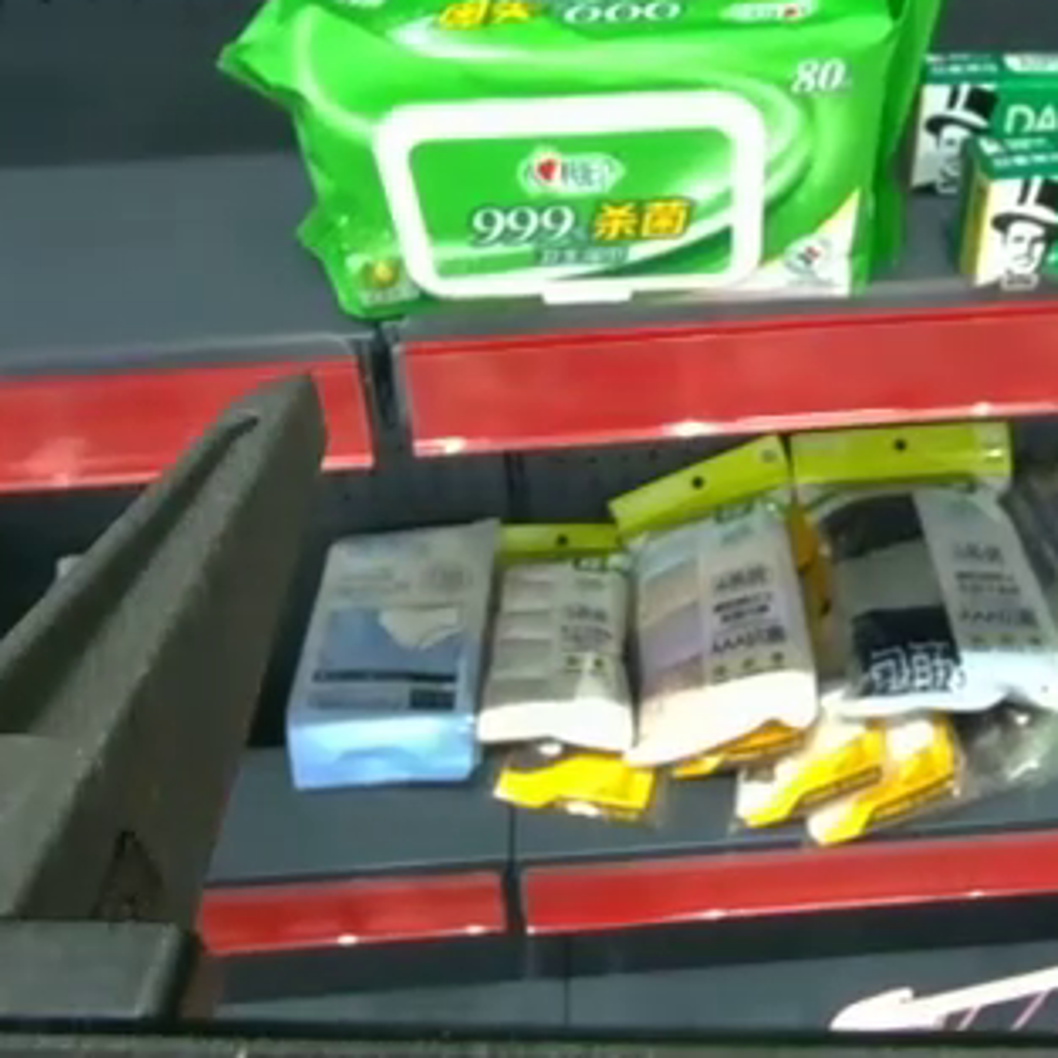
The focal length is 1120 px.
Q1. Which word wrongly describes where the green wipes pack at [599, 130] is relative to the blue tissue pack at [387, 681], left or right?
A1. Left

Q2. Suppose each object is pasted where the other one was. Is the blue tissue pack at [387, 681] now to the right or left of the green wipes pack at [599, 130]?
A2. Right

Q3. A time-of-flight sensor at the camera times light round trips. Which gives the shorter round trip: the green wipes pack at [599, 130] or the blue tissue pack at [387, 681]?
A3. The green wipes pack

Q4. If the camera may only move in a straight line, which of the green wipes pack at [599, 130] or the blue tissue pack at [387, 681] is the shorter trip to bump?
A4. The green wipes pack

